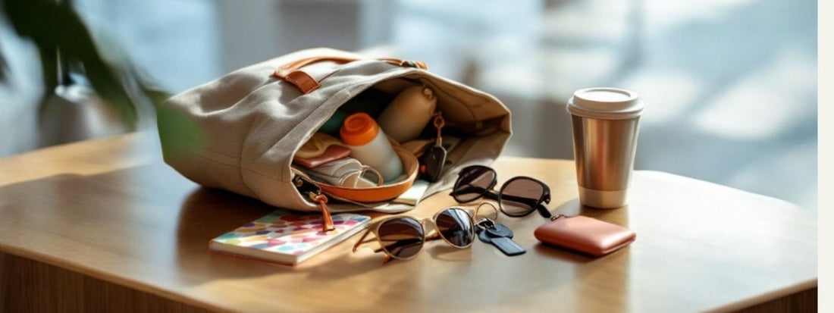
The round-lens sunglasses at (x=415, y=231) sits 1.76 metres from the camera.
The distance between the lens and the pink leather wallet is 1.77 metres.
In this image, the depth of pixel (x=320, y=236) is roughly 1.78 metres.
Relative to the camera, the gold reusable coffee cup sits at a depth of 1.87 metres.
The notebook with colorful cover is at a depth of 1.78 metres.
